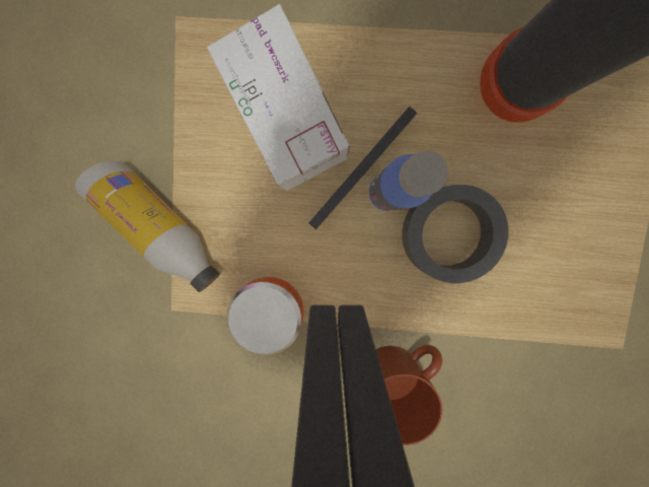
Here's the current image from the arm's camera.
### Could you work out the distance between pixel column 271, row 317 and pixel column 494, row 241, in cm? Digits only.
25.7

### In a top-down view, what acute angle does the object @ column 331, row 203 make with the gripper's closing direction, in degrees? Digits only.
49

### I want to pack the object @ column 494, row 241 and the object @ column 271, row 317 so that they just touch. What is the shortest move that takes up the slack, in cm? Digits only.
13.7

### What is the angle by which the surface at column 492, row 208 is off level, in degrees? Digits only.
1

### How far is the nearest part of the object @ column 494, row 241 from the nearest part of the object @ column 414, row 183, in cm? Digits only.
1.1

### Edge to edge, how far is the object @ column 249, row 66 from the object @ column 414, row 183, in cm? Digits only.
3.9

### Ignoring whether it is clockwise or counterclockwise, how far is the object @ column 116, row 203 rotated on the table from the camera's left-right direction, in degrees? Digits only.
45

